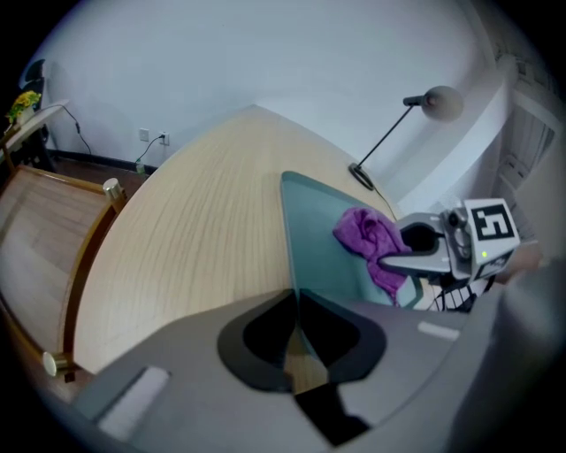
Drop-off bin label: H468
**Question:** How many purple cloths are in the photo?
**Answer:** Just one.

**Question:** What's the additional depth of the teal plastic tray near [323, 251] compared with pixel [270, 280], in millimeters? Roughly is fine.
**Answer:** 54 mm

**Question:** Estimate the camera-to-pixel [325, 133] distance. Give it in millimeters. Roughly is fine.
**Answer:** 723 mm

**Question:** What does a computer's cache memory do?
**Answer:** It keeps often-used data close at hand so the processor can get to it faster.

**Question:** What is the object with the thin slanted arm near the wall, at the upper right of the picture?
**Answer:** It looks like a black desk lamp.

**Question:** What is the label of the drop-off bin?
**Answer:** The drop-off bin label is H468.

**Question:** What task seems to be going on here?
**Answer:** A purple cloth is being handled with a gripper over a teal tray, perhaps to fold it or wipe with it.

